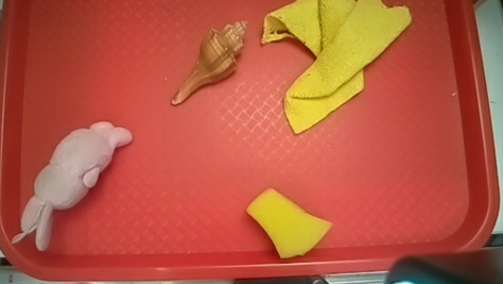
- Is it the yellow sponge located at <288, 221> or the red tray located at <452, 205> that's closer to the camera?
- The yellow sponge is in front.
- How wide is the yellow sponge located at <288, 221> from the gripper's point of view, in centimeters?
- 3.5 cm or so.
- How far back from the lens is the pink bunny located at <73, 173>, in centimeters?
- Somewhere near 26.0 cm.
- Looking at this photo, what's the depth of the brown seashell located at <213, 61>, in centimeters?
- The depth is 29.1 cm.
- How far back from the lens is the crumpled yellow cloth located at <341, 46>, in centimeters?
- Estimated at 30.3 cm.
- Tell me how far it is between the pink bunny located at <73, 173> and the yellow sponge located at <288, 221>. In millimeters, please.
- Somewhere around 166 mm.
